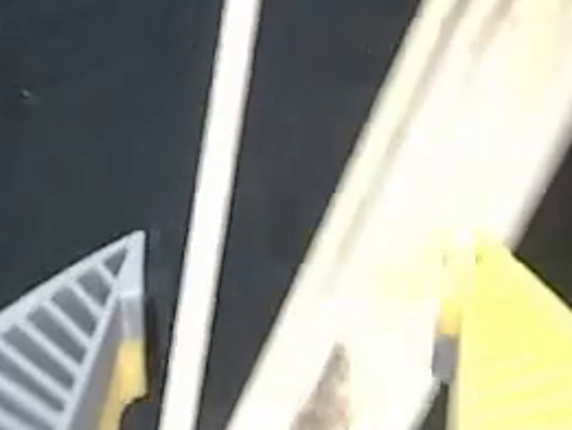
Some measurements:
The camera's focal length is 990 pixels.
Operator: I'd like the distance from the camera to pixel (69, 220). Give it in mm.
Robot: Roughly 208 millimeters.
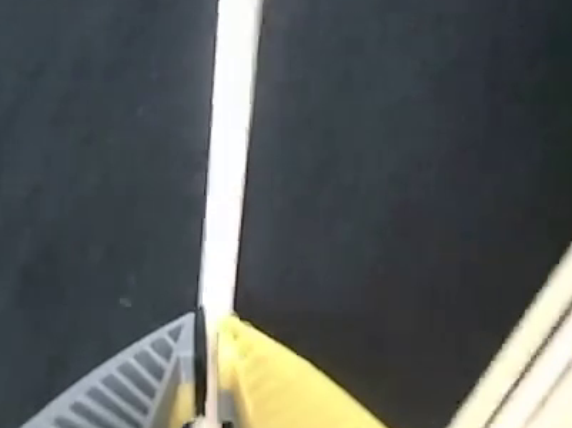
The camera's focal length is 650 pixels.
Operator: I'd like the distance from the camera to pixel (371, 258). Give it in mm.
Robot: Roughly 131 millimeters.
